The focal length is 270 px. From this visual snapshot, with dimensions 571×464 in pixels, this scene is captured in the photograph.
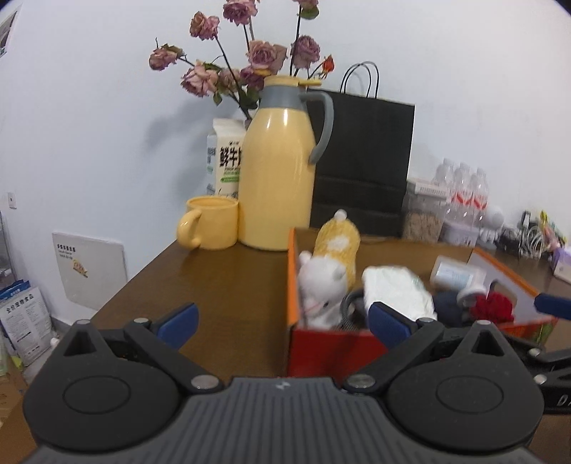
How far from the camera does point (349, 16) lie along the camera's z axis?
0.523 metres

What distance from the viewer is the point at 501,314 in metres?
0.209

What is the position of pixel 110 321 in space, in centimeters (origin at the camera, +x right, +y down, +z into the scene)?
(-19.3, 9.2, 24.1)

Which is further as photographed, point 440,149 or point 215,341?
point 440,149

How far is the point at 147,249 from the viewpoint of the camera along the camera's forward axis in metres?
0.790

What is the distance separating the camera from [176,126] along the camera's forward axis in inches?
26.07

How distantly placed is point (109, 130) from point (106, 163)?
109 millimetres

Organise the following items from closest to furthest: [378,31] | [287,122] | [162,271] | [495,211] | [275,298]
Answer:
1. [275,298]
2. [162,271]
3. [287,122]
4. [378,31]
5. [495,211]

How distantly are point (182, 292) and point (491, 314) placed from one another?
0.371 metres

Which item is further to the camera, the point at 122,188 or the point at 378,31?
the point at 122,188

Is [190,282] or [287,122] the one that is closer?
[190,282]

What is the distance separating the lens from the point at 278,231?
1.524 ft

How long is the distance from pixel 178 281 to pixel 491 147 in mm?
892

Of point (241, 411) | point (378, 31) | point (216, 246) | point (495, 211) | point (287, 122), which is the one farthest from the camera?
point (495, 211)

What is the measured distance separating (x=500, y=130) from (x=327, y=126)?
65.3 centimetres

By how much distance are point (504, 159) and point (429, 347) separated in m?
0.890

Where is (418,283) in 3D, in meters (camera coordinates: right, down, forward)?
(0.155, 0.052, 0.277)

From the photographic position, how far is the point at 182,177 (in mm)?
708

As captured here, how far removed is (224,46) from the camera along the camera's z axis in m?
0.578

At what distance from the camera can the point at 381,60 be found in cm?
56.2

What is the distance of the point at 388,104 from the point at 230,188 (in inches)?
15.51

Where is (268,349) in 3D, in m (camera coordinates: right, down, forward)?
(-0.015, 0.107, 0.241)

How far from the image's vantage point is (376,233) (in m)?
0.595
